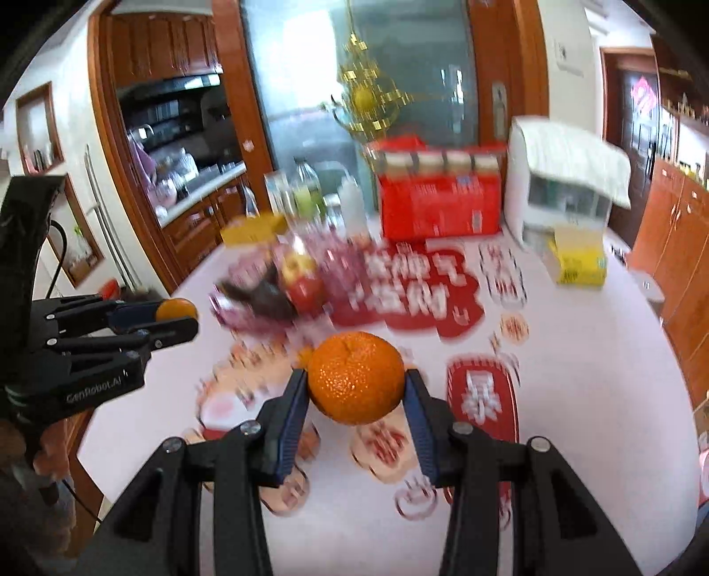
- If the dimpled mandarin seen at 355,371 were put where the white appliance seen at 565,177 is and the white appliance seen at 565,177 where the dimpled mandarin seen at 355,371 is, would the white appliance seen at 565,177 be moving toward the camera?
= yes
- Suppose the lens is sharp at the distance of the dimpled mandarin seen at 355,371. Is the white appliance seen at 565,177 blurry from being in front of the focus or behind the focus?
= behind the focus
